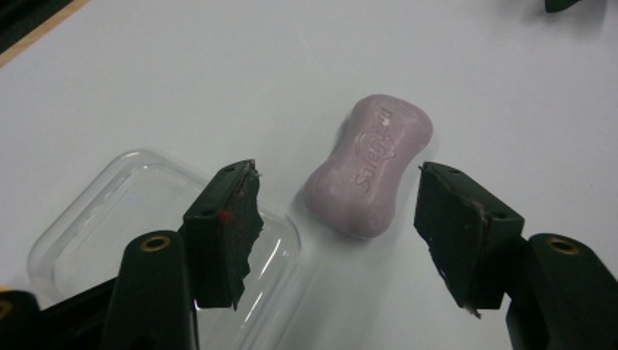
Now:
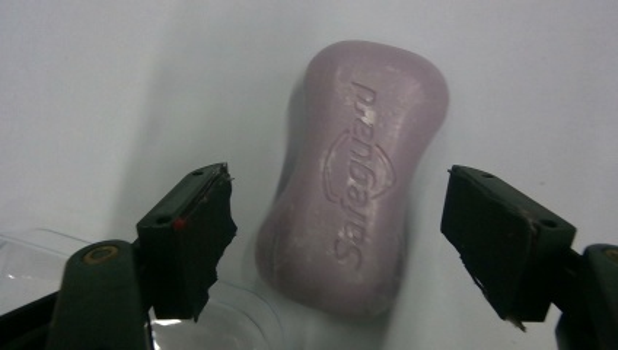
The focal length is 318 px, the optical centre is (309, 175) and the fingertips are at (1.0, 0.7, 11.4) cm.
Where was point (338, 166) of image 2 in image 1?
[365, 141]
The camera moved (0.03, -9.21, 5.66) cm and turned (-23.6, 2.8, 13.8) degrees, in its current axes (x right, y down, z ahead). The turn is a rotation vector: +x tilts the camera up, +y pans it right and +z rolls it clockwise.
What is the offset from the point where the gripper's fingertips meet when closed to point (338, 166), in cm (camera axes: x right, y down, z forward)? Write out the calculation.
Same point in image 1: (365, 141)
Lens distortion: small
Corrected for the turn = (365, 141) rotated by (23.6, -2.8, -13.8) degrees = (328, -17)
Disparity in y = -17 − 166 = -183 px
Pixels from centre = -17 − 175 = -192 px
Depth = (focal length × move down − pixels from centre × move ahead) ÷ disparity = (318 × (-9.21) − (-192) × 5.66) ÷ (-183) = (-2928.78 − (-1086.72)) ÷ (-183) = -1842.06 ÷ (-183) = 10.1 cm
Right of the camera = (x − centre x) × depth ÷ focal length = (338 − 309) × 10.1 ÷ 318 = 0.9 cm
Down from the camera = (y − centre y) × depth ÷ focal length = (166 − 175) × 10.1 ÷ 318 = -0.3 cm
Offset = (right, down, depth) − fingertips = (0.9, -0.3, 10.1) − (1.0, 0.7, 11.4) = (-0.1, -1.0, -1.3) cm
Between the fingers? maybe
